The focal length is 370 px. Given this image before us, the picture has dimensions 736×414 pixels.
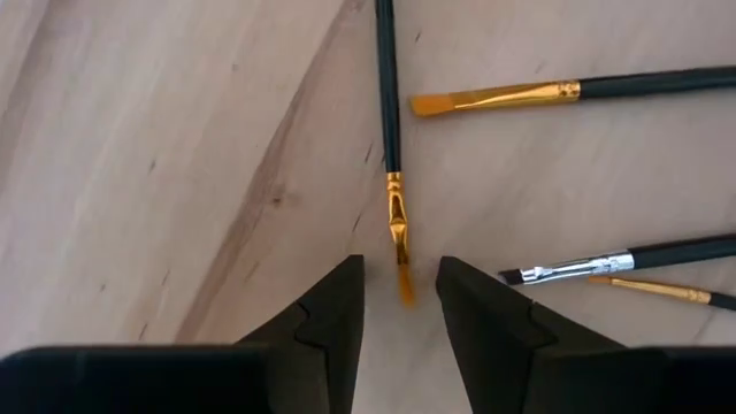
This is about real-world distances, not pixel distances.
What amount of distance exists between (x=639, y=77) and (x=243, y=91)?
0.346ft

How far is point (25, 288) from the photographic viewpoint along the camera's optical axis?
0.11m

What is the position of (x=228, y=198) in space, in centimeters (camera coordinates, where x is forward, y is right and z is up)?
(10.4, -4.0, 0.3)

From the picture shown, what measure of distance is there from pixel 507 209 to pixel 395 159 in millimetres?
34

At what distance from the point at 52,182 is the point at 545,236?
141 mm

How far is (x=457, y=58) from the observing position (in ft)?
0.33

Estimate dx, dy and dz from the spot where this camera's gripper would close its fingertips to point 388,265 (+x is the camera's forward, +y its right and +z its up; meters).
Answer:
(-0.005, -0.005, 0.004)

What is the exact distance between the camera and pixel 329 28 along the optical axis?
0.327 ft

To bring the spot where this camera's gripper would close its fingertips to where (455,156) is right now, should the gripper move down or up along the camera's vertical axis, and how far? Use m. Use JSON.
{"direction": "up", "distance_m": 0.034}

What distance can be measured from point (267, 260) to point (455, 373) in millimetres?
63

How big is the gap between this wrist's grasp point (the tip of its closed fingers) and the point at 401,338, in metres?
0.02

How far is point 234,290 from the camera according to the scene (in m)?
0.11

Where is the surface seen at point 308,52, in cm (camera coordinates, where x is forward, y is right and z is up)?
(10.0, -1.7, 4.3)

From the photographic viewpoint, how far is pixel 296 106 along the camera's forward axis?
4.01 inches

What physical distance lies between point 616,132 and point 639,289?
0.04 meters

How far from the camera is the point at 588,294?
103mm

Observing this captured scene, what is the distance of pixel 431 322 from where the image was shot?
10.5 centimetres

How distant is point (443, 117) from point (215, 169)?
0.07 metres

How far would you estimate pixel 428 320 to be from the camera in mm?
105

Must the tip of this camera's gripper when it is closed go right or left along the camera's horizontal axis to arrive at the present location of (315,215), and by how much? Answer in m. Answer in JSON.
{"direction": "left", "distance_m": 0.026}

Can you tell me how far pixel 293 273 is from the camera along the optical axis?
0.346 feet

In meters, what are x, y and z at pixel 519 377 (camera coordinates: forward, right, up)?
(0.062, 0.025, -0.028)
